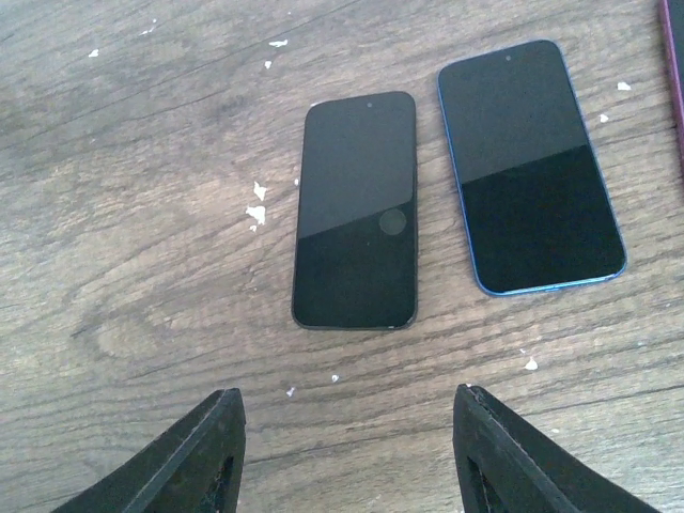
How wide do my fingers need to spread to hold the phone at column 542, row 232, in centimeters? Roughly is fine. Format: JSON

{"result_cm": 7}

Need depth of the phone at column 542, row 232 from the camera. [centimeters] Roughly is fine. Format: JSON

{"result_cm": 21}

